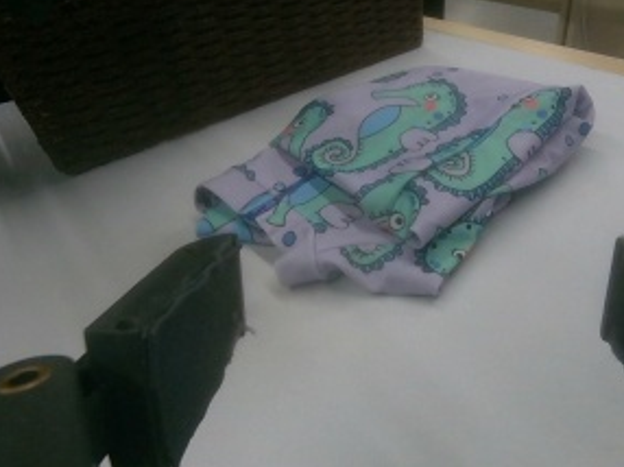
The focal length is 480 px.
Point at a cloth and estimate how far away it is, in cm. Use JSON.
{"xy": [374, 188], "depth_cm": 24.5}
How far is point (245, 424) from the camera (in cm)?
18.9
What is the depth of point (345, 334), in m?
0.22
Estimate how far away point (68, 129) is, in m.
0.34
